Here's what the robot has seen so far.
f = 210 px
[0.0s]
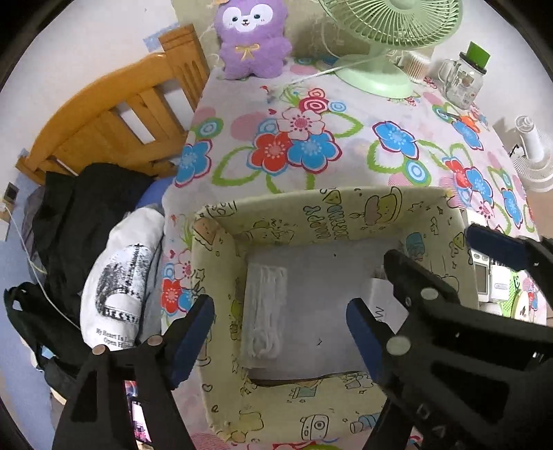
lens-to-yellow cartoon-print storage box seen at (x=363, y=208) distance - 14 cm.
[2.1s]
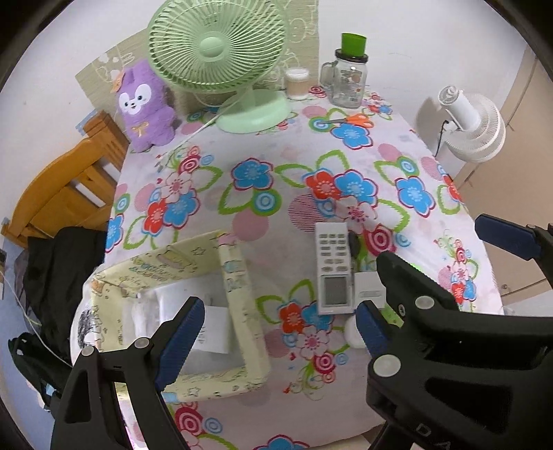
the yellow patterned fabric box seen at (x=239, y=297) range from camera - 18 cm.
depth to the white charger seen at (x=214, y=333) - 22 cm.
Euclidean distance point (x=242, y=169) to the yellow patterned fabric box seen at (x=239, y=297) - 25 cm.
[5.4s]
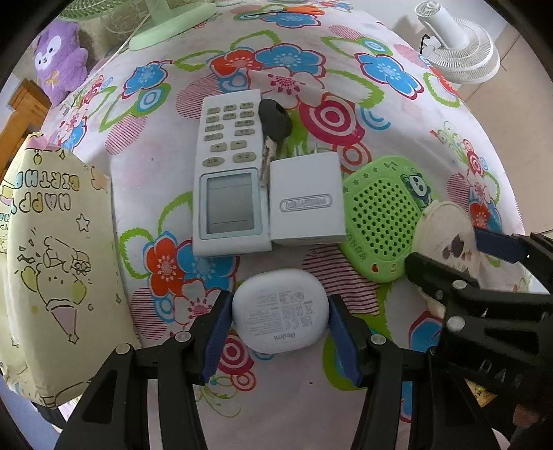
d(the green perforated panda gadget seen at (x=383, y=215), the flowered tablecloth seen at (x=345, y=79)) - 14 cm.
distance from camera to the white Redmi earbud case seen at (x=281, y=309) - 10 cm.
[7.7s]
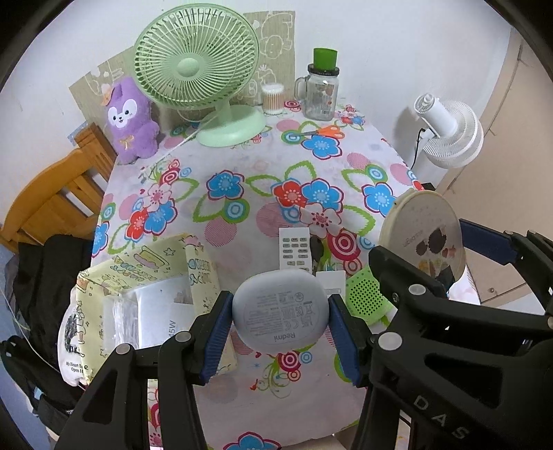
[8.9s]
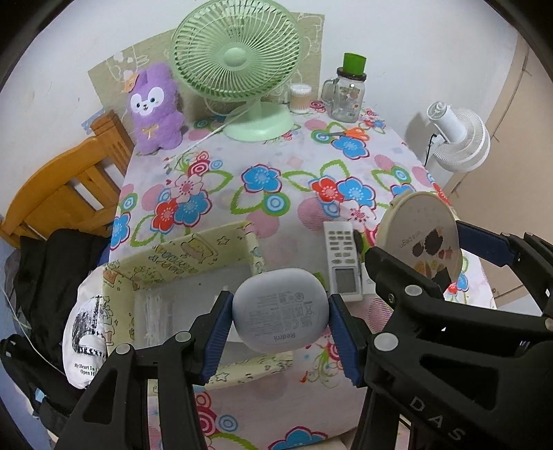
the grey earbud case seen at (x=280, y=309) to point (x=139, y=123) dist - 52 cm.
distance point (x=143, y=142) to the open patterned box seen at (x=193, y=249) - 38 cm.
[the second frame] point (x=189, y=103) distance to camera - 44 cm.
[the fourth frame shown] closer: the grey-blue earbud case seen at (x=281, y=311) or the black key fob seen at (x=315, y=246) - The grey-blue earbud case.
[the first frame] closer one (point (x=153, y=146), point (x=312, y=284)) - Point (x=312, y=284).
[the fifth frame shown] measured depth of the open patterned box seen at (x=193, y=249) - 23 cm.
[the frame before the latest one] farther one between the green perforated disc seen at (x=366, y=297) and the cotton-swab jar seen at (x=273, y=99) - The cotton-swab jar.
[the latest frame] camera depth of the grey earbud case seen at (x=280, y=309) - 10 cm.
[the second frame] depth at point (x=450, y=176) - 106 cm.
